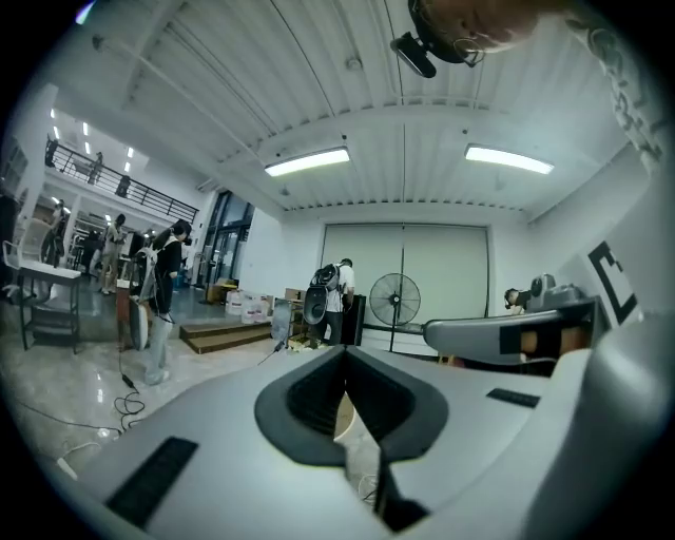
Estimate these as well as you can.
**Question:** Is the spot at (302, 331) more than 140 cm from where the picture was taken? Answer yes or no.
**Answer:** Yes

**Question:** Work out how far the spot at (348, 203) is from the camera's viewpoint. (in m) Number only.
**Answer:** 3.157

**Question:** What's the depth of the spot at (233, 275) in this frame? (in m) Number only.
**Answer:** 4.542

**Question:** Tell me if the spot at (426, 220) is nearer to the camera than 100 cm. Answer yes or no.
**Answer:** No

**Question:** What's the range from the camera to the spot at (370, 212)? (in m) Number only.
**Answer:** 3.043

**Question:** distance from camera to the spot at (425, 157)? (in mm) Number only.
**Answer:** 1679

